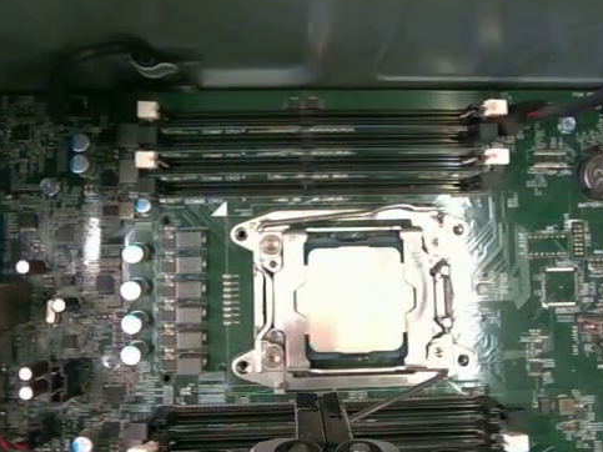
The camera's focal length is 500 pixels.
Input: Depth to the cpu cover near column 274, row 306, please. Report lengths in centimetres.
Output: Somewhere near 21 centimetres.
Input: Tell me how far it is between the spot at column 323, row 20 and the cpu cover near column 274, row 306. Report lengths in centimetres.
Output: The distance is about 11 centimetres.
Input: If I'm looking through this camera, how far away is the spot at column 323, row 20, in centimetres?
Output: Somewhere near 16 centimetres.
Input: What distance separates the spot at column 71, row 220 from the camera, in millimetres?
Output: It's 210 millimetres away.
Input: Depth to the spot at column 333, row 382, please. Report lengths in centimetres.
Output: It's 21 centimetres away.
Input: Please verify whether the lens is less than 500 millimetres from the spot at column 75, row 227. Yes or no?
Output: Yes.
